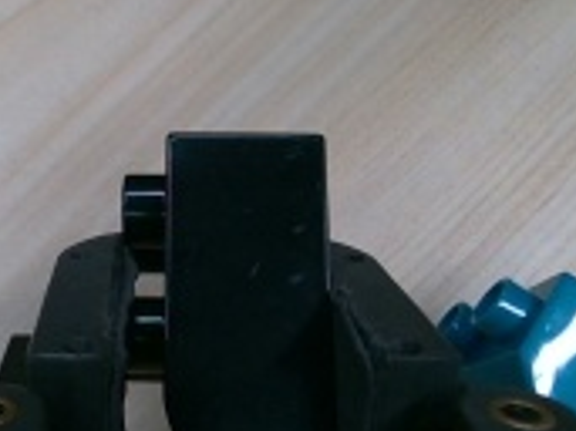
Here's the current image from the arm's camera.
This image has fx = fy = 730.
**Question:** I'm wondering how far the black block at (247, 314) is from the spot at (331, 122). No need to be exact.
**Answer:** Around 8 cm.

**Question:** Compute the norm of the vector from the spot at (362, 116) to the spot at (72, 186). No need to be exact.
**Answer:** Around 6 cm.

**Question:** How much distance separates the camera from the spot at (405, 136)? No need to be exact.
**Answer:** Around 16 cm.

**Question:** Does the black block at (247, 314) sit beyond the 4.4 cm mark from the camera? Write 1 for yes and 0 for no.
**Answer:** 1

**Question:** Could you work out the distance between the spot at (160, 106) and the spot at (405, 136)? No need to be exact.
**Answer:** Around 5 cm.

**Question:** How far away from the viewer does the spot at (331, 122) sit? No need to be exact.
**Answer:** Around 16 cm.

